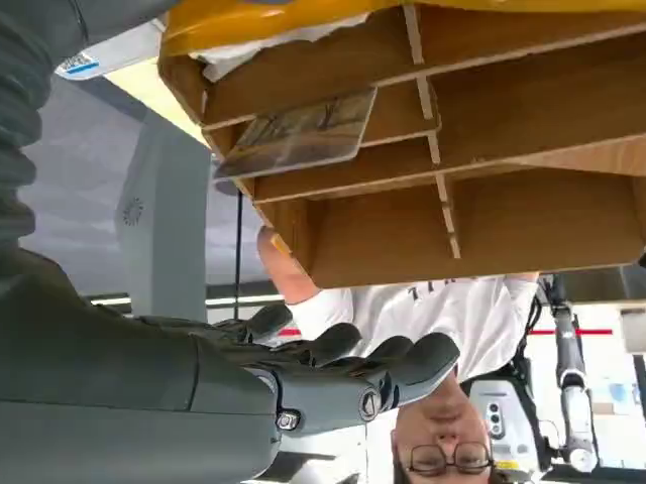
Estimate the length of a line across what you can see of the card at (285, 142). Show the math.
Physical span ≈ 5.6 cm
Endpoints: (223, 158), (368, 121)
Span in the image = √((368 − 223)² + (158 − 121)²) = 150 px
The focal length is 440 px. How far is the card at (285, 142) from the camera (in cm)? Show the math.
Distance from the camera = focal length × physical span / span in the image = 440 × 5.6 / 150 = 16.4 cm
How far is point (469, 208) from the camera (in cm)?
26.9
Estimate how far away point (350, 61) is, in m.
0.174
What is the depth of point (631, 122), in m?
0.176
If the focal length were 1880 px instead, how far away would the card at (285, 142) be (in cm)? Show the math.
Distance from the camera = focal length × physical span / span in the image = 1880 × 5.6 / 150 = 70.2 cm
